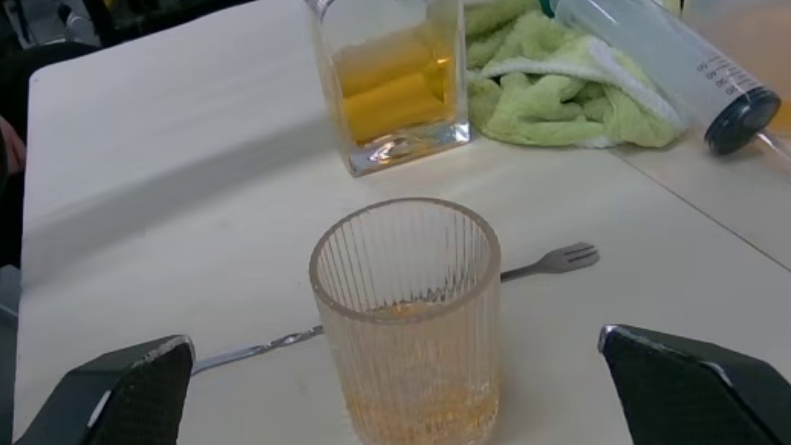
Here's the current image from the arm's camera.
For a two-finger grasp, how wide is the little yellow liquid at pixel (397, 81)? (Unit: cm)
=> 7.7 centimetres
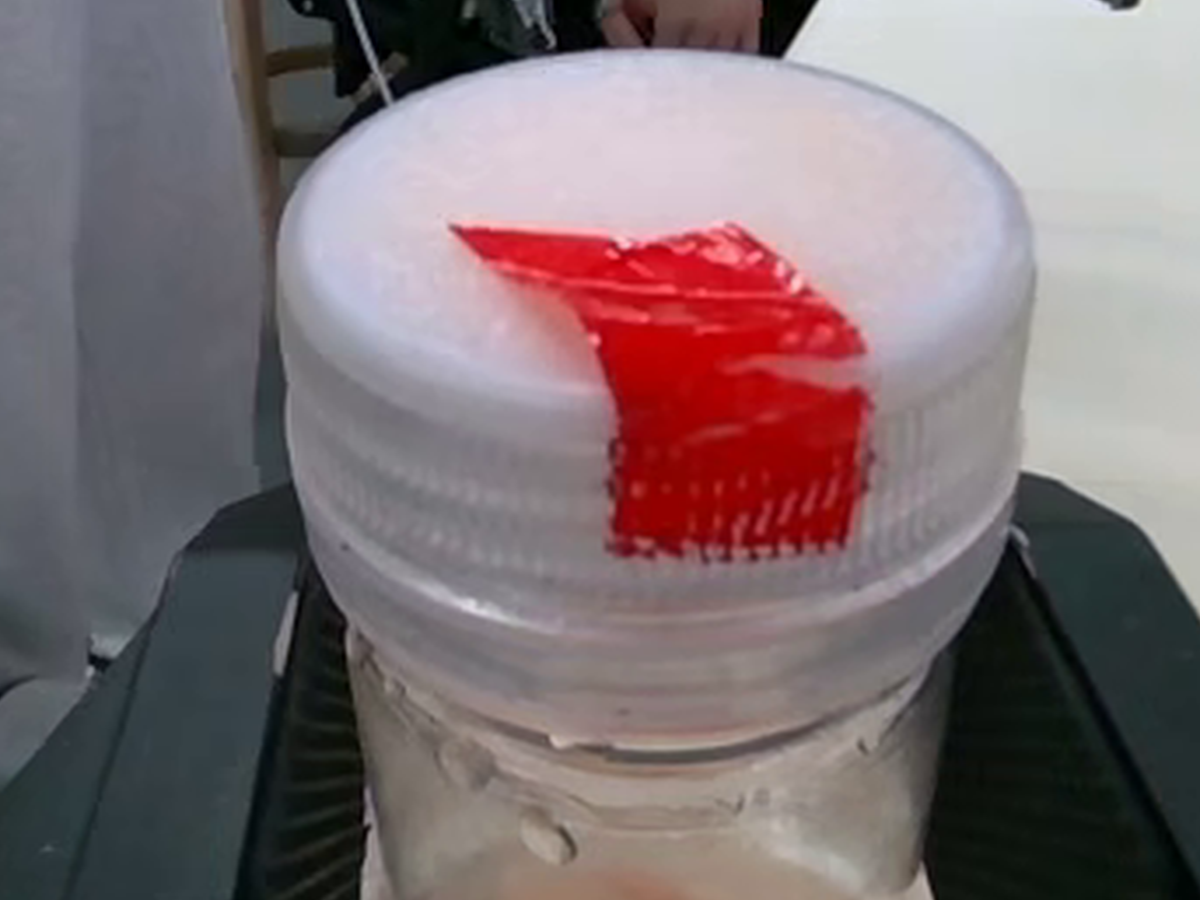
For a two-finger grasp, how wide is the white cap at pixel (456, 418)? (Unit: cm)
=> 3.4 centimetres
